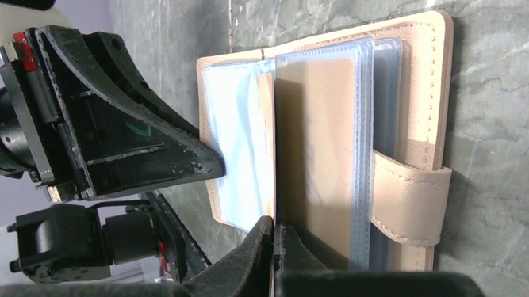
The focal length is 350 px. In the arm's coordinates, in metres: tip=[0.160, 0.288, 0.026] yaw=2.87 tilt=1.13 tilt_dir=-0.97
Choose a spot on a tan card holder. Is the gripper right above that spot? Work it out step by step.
Tan card holder: pixel (411, 177)
Where the gripper would land: (312, 218)
Offset right in the image ≈ 0.062 m
Offset up in the image ≈ 0.034 m
Image right, in the arm's axes = (cos(yaw), sin(yaw)) = (cos(2.87), sin(2.87)) = (-0.963, 0.268)
Image up, in the arm's axes = (-sin(yaw), cos(yaw)) = (-0.268, -0.963)
Move = offset right × image right + offset up × image up = 0.062 × (-0.963, 0.268) + 0.034 × (-0.268, -0.963) = (-0.069, -0.016) m
Target = tip + move = (0.160, 0.288) + (-0.069, -0.016) = (0.091, 0.272) m
Length of the move = √((-0.069)² + (-0.016)²) = 0.071 m
Lined up (within 0.02 m)? 0.071 ≥ 0.02, so no
